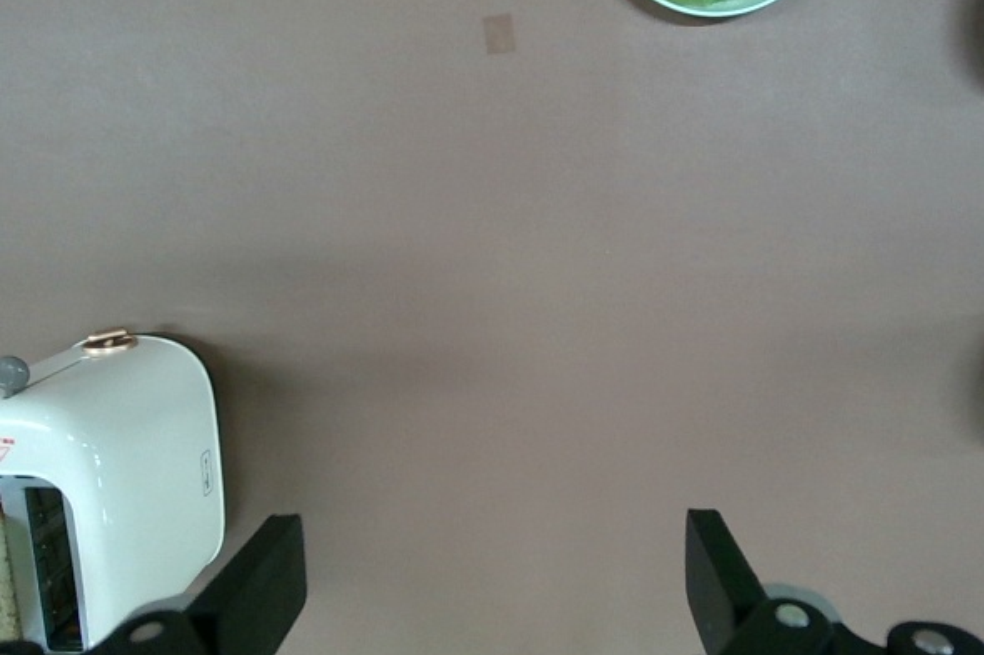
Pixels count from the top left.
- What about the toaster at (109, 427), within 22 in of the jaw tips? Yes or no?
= Yes
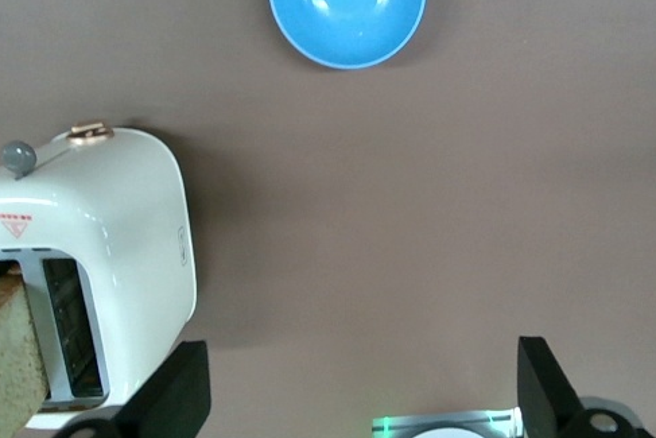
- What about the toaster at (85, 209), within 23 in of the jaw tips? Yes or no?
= Yes
